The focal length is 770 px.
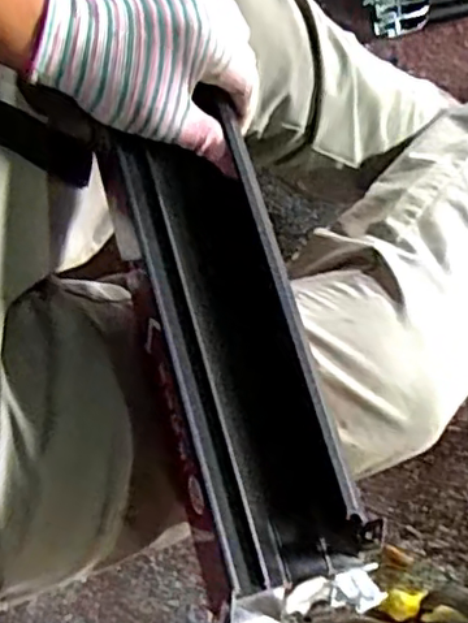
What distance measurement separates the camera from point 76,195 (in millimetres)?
541

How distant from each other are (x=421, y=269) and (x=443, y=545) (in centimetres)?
40.8

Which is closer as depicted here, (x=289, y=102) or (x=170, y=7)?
(x=170, y=7)

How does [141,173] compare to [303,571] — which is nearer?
[303,571]

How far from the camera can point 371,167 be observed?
2.328ft

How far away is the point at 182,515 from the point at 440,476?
1.494ft

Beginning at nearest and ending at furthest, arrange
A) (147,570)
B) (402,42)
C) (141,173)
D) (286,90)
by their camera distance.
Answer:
1. (141,173)
2. (286,90)
3. (147,570)
4. (402,42)

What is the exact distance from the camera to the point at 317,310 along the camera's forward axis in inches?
20.11

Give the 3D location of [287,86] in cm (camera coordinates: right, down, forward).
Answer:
(4.4, -18.2, 61.2)

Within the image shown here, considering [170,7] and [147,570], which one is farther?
[147,570]

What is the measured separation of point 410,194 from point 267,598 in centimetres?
34.1

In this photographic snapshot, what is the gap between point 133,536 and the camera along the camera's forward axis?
0.47 metres

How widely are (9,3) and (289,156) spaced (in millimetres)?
313

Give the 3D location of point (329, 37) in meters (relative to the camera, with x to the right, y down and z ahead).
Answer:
(0.082, -0.236, 0.648)

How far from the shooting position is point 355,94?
654 mm

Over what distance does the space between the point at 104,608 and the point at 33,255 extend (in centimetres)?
45.5

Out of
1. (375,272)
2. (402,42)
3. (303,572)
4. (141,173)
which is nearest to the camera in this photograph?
(303,572)

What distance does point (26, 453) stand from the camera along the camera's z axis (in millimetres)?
452

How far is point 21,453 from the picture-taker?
0.45 meters

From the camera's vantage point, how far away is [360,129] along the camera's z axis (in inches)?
26.84

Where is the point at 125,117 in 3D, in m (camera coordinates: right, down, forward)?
(-0.067, -0.119, 0.465)

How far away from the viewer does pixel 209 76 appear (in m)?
0.46

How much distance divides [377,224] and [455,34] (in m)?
0.45
